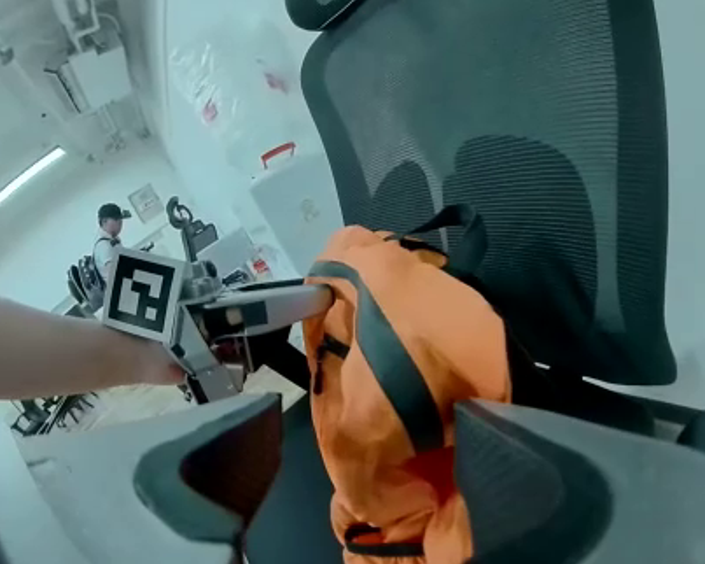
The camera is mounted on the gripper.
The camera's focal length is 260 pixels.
* **the surface at <473, 204> camera distance:** 10.5 inches
* **the surface at <172, 63> z-depth:** 21.7 inches
* **which farther the surface at <179, 177> or the surface at <571, 144>:** The surface at <179, 177>
* **the surface at <137, 181> camera depth:** 146.7 inches
